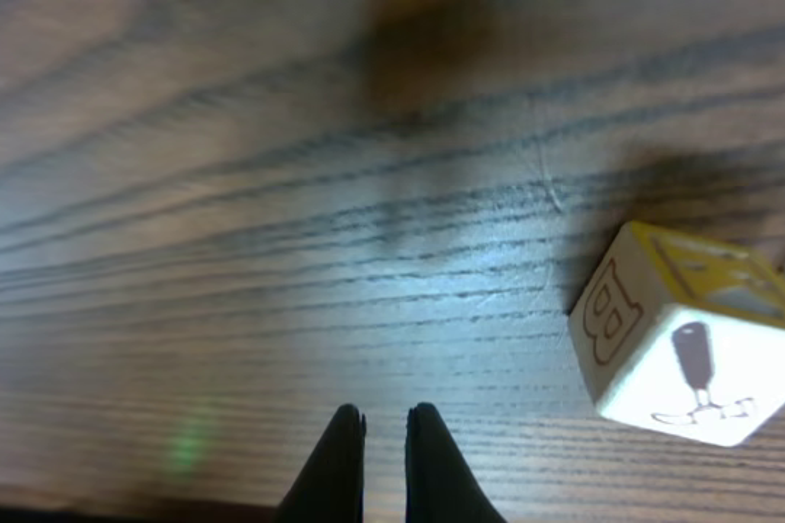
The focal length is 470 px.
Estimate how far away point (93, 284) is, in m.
0.132
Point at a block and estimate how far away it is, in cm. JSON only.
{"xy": [704, 342], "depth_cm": 8.0}
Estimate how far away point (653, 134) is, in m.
0.090
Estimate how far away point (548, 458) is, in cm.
14.9
